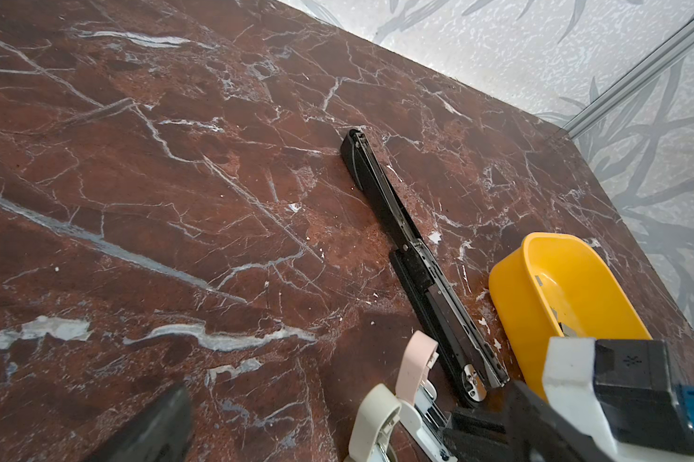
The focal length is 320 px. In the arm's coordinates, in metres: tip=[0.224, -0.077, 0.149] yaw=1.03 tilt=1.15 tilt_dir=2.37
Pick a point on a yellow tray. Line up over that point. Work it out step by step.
Yellow tray: at (552, 284)
Where the gripper would land: (242, 438)
Error right in the picture ~ 0.376 m
Error up in the picture ~ 0.166 m
Picture right, in the arm's axes = (cos(yaw), sin(yaw)) = (cos(1.03), sin(1.03)) = (0.515, 0.857)
Picture up, in the arm's axes = (-sin(yaw), cos(yaw)) = (-0.857, 0.515)
Move = error right * picture right + error up * picture up = 0.376 * (0.515, 0.857) + 0.166 * (-0.857, 0.515) = (0.051, 0.408) m
New position = tip + move = (0.224, -0.077) + (0.051, 0.408) = (0.275, 0.331) m
Distance to move = sqrt(0.051**2 + 0.408**2) = 0.411 m
Lined up before the move (within 0.02 m)? 0.411 >= 0.02, so no
